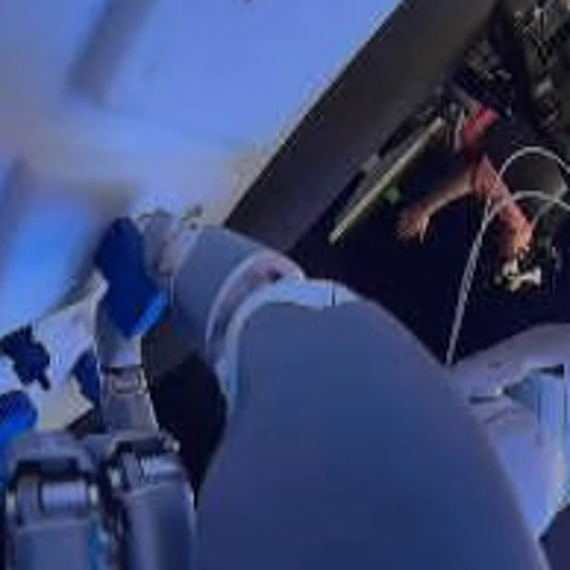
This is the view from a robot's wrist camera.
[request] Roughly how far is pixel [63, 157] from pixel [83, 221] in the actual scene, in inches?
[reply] 1.0 in
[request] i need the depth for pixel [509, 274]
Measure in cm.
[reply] 180.9 cm
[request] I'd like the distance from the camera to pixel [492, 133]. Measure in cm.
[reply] 140.7 cm
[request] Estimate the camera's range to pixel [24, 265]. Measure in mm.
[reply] 93 mm
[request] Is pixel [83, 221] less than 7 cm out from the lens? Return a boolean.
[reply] false
